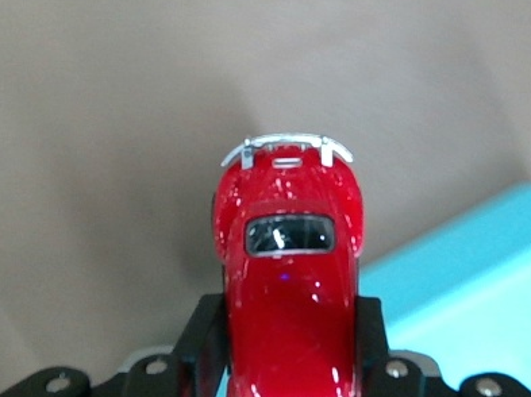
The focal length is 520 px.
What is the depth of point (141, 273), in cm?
31.7
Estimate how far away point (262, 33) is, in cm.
31.1
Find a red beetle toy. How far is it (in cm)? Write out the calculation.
Pixel: (287, 203)
Edge pixels: (226, 297), (356, 297)
Size in pixels = 356 - 226 = 130 px
Physical size ≈ 3.4 cm
Depth = focal length × physical size / size in pixels = 520 × 3.4 / 130 = 13.6 cm
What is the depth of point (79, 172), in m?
0.307
